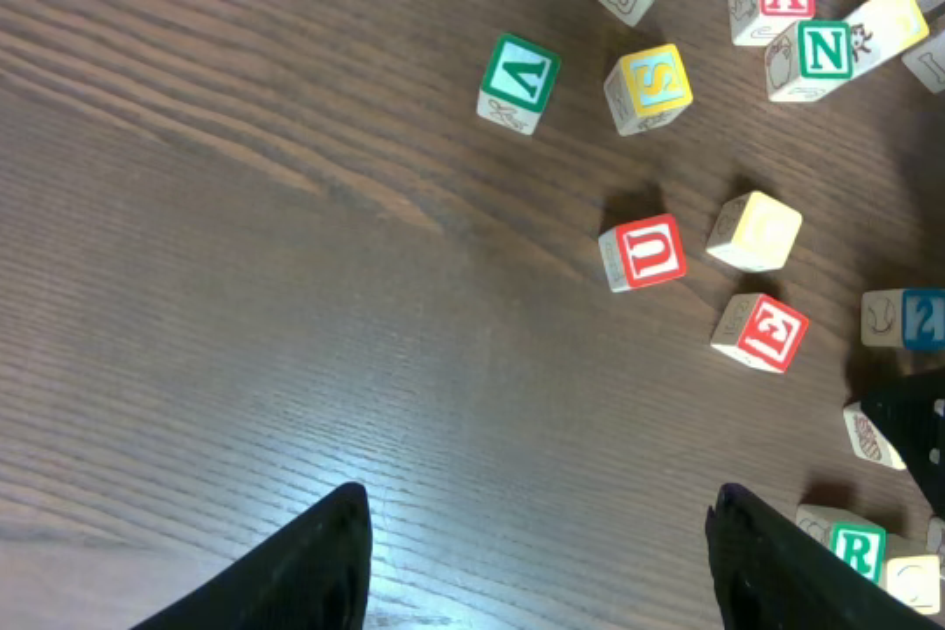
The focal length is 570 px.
**Question:** How far is the pale block beyond where the jaws currently end, along the gripper axis?
Options: 19 cm | 9 cm | 4 cm
**Answer:** 19 cm

**Question:** Are you pointing at the pale block closely enough that the miss is under 4 cm?
Options: Yes | No
**Answer:** No

